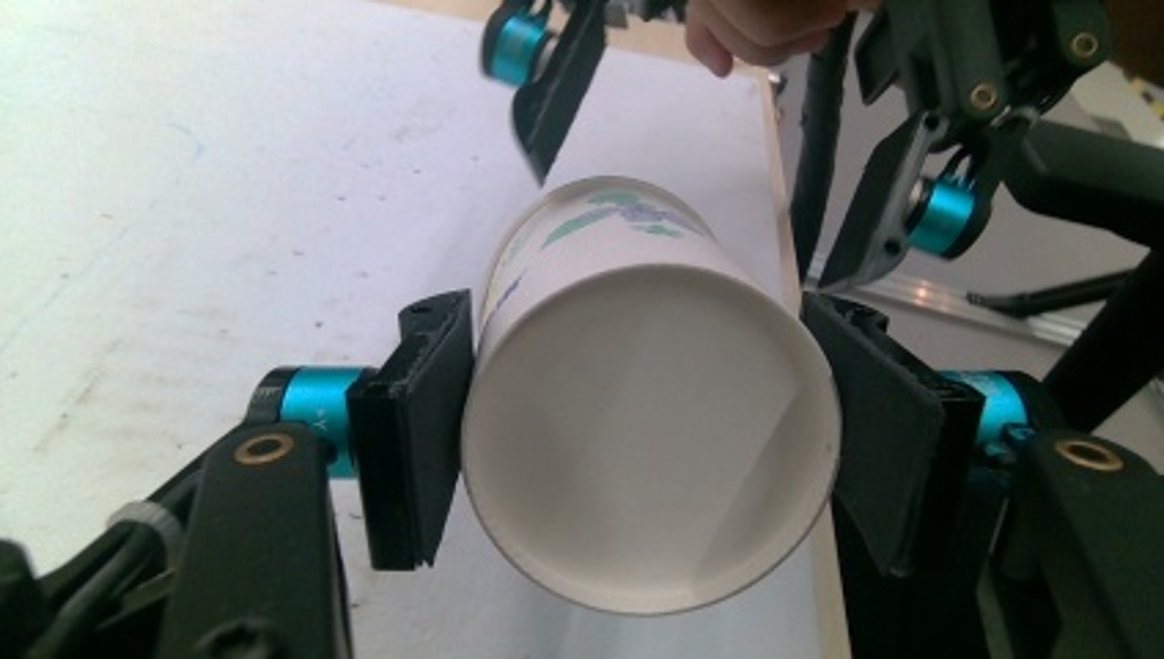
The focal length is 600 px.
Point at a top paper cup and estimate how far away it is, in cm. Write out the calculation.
Pixel: (652, 432)
Edges: (494, 539), (757, 289)
Apparent size = √((757 − 494)² + (539 − 289)²) = 363 px
True size ≈ 5.1 cm
Depth = focal length × true size ÷ apparent size = 600 × 5.1 ÷ 363 = 8.4 cm
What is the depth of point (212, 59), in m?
0.365
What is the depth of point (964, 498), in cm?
7.6
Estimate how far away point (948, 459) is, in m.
0.073
